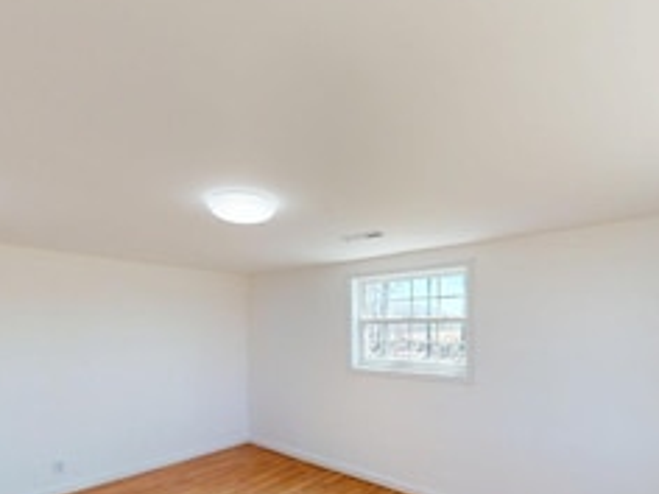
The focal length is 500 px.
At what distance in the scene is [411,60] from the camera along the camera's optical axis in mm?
1322

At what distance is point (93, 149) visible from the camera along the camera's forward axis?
1963mm

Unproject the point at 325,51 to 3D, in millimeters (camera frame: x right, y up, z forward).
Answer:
(3, 437, 1290)

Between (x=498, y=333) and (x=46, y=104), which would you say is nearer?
(x=46, y=104)

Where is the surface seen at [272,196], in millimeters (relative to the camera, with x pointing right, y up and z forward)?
(-252, 187, 2469)

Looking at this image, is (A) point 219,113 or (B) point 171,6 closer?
(B) point 171,6

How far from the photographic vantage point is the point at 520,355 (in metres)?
3.19

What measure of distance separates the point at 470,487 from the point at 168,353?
117 inches

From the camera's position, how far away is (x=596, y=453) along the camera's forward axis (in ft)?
9.01

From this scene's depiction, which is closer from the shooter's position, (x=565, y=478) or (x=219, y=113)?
(x=219, y=113)

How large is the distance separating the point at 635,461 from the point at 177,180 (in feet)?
9.43

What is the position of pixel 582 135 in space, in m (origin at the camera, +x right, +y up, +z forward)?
(0.89, 0.35, 1.76)

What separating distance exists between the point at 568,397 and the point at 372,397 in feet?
5.39

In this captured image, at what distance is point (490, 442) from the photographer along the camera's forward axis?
3.23 metres

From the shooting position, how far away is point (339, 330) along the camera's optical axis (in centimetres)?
445

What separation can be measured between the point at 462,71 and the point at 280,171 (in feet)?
3.13

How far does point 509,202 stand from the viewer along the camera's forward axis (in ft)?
8.47

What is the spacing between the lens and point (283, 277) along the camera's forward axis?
5050 millimetres

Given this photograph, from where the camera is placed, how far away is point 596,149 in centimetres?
189

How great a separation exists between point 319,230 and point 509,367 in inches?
62.2

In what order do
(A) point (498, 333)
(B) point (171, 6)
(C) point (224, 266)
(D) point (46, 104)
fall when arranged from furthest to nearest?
(C) point (224, 266) → (A) point (498, 333) → (D) point (46, 104) → (B) point (171, 6)

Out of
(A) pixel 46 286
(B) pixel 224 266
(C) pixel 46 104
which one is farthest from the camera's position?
(B) pixel 224 266

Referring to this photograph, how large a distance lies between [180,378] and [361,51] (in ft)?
13.6
